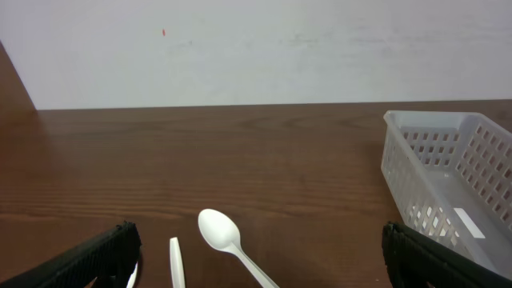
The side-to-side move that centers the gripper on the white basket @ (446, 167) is 26.7 centimeters to the right.
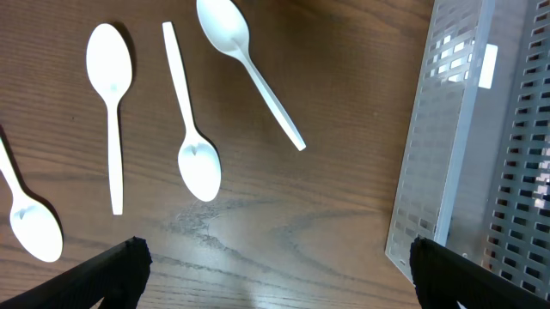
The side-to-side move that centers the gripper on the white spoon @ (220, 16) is 5.2 centimeters to the left.
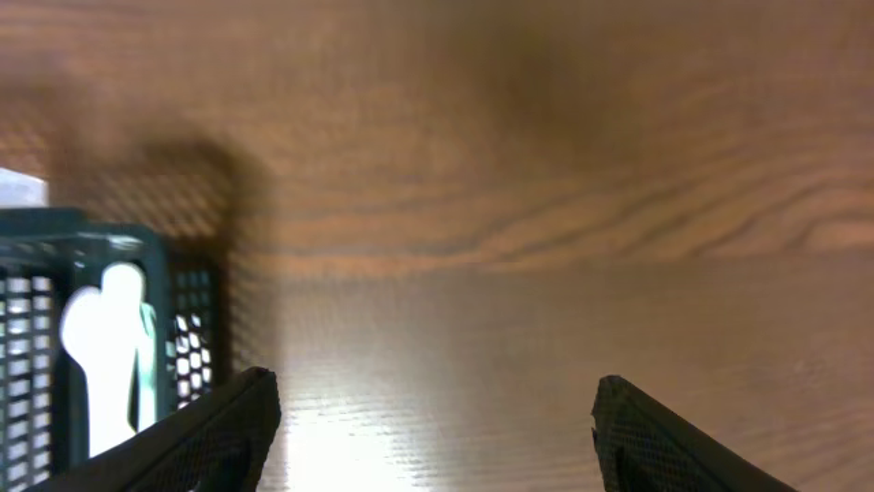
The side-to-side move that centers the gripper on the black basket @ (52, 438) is 24.5 centimeters to the left.
